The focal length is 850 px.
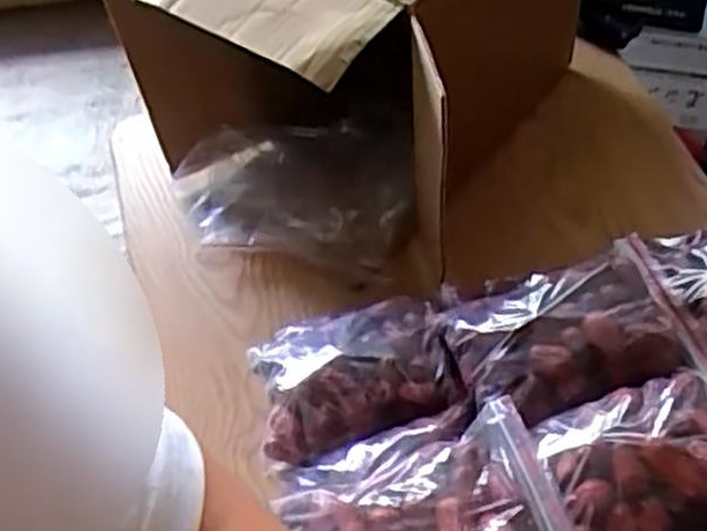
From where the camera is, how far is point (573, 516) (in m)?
0.496

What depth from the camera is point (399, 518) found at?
483mm

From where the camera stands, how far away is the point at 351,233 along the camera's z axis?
0.831m

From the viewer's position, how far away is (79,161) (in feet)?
6.908

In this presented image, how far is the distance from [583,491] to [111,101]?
1.852 meters

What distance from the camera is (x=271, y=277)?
0.827 metres

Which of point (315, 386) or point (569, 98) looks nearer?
point (315, 386)

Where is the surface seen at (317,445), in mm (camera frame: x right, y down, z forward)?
(-25, 129, 609)

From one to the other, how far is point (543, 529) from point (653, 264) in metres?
0.233

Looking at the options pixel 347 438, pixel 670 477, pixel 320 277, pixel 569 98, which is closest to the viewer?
pixel 670 477

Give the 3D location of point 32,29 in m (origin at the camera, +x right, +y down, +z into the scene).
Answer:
(-0.784, -0.579, 2.292)

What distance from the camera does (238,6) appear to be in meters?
0.690

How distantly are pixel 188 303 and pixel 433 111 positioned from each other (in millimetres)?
337

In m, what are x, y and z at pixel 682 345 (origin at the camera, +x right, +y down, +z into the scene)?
(0.229, 0.056, 0.566)

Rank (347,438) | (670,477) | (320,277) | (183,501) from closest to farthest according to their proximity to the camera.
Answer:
(183,501), (670,477), (347,438), (320,277)

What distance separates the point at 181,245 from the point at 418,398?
35.6 centimetres

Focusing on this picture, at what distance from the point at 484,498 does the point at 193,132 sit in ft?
1.645

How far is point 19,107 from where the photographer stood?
2.191 metres

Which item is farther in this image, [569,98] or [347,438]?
[569,98]

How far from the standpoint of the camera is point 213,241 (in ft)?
2.779

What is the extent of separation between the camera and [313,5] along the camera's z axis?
2.213ft

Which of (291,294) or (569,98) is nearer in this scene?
(291,294)

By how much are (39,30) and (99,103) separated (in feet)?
0.967
